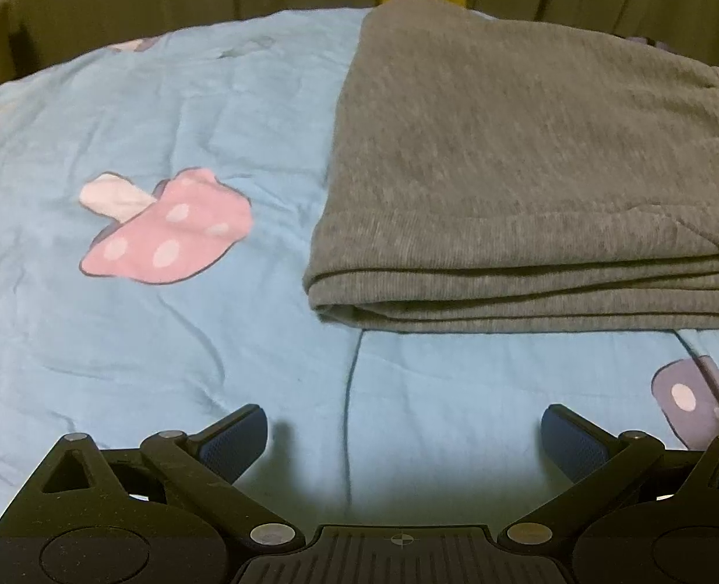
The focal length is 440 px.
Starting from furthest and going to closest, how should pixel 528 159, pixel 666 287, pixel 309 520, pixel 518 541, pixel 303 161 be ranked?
pixel 303 161 > pixel 528 159 > pixel 666 287 > pixel 309 520 > pixel 518 541

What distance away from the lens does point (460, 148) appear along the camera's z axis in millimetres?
224

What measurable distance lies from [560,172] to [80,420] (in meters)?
0.278

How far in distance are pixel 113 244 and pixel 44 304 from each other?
5.9cm

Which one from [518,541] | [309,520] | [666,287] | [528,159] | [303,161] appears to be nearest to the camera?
[518,541]

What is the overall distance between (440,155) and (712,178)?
17.7 cm

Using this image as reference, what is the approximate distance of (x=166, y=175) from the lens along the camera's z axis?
27.9 cm

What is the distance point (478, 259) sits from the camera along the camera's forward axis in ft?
0.568

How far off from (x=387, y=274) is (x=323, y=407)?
62 mm

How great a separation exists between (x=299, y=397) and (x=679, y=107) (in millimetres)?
304

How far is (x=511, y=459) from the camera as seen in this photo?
0.519 feet

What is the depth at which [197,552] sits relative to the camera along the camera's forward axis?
0.054 m

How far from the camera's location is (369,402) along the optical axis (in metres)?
0.179

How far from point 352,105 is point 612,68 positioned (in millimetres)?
203

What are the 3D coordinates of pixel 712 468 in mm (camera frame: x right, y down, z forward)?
(71, 36, 61)

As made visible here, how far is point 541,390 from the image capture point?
17.4 cm

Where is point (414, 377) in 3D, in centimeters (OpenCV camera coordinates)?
(2.4, 3.7, 18.6)

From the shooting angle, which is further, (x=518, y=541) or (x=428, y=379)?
(x=428, y=379)

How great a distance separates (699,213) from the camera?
0.159m

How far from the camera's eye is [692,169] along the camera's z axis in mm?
204

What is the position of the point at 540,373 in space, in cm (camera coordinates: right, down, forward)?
(8.0, 3.6, 17.9)

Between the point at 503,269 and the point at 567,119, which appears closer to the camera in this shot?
the point at 503,269
